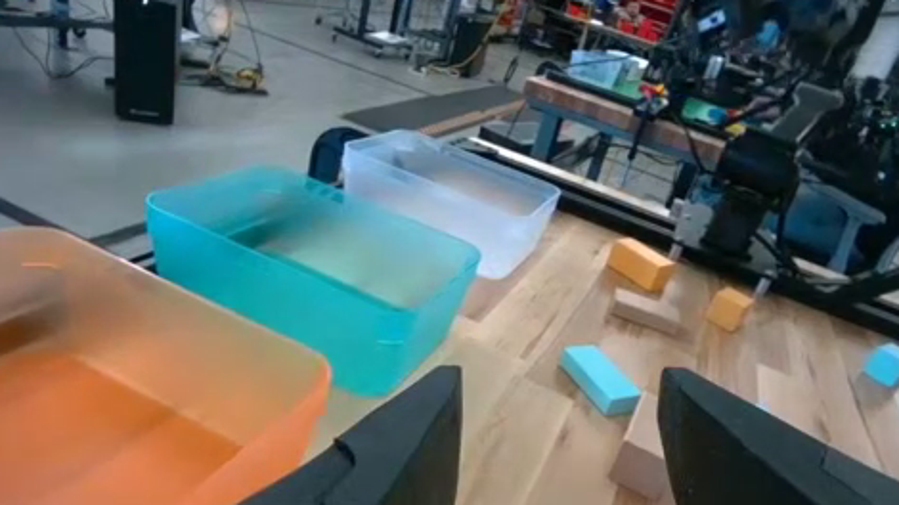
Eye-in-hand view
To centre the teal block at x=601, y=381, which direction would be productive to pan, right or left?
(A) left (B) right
B

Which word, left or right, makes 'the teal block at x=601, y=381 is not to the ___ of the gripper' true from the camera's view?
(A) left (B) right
A

